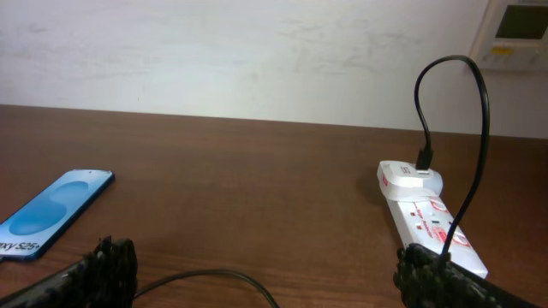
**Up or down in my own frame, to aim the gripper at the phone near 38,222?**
down

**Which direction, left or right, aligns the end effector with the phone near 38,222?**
left

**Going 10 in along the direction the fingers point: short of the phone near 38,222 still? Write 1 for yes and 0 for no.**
0

